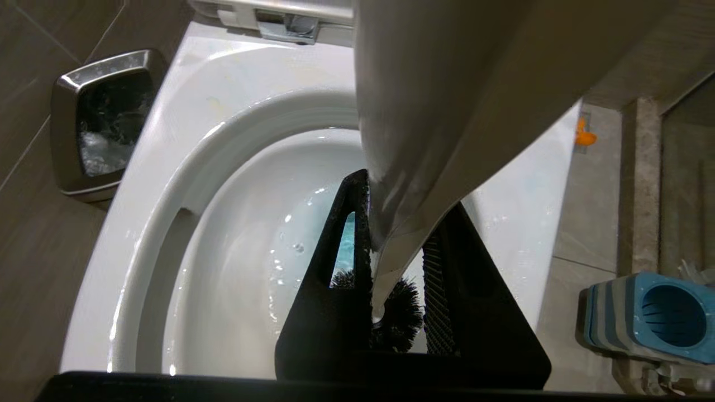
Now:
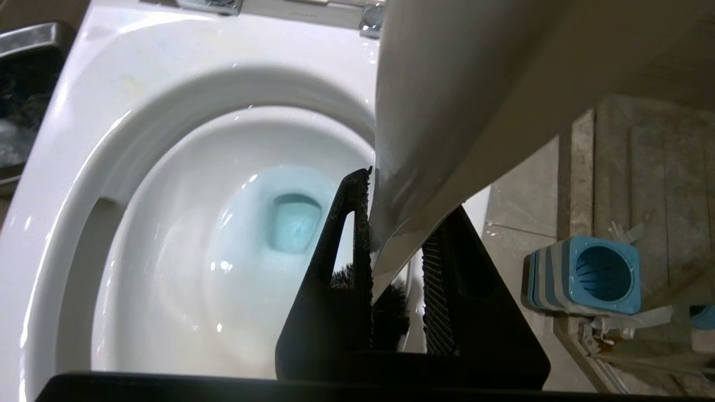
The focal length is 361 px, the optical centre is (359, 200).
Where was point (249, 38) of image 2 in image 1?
[323, 66]
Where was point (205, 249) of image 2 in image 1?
[265, 262]
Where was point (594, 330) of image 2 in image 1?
[661, 378]
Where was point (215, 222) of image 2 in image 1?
[275, 236]
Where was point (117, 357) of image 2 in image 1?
[183, 359]
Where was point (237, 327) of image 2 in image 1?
hidden
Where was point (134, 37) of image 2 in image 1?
[221, 64]
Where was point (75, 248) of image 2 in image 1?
[157, 253]
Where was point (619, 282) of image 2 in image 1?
[693, 327]
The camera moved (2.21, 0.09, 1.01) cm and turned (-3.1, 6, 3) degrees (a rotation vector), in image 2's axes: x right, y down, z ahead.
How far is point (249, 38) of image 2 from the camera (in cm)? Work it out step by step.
In image 1: (323, 66)
Lens distortion: small
Corrected for the turn = (323, 66) rotated by (3.1, -6, -3) degrees = (275, 44)
Parallax in x = 275 − 249 = 26 px
Pixels from centre = 275 − 359 = -84 px
Depth = (focal length × move right − pixels from centre × move ahead) / parallax = (361 × 2.21 − (-84) × 1.01) / 26 = (797.81 − (-84.84)) / 26 = 882.65 / 26 = 33.9 cm
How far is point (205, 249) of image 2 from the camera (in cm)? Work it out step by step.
In image 1: (265, 262)
Lens distortion: small
Corrected for the turn = (265, 262) rotated by (3.1, -6, -3) degrees = (227, 250)
Parallax in x = 227 − 205 = 22 px
Pixels from centre = 227 − 359 = -132 px
Depth = (focal length × move right − pixels from centre × move ahead) / parallax = (361 × 2.21 − (-132) × 1.01) / 22 = (797.81 − (-133.32)) / 22 = 931.13 / 22 = 42.3 cm
